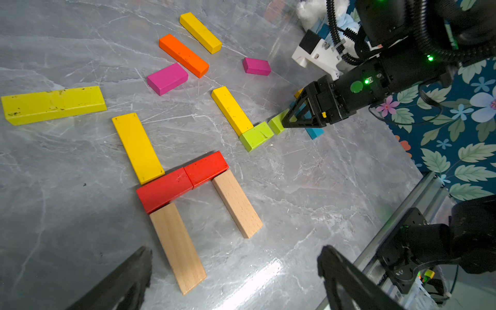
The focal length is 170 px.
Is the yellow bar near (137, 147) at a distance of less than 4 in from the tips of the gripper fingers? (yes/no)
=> no
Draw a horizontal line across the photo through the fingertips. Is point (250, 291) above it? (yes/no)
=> no
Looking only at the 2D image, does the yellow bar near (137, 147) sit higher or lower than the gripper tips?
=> higher
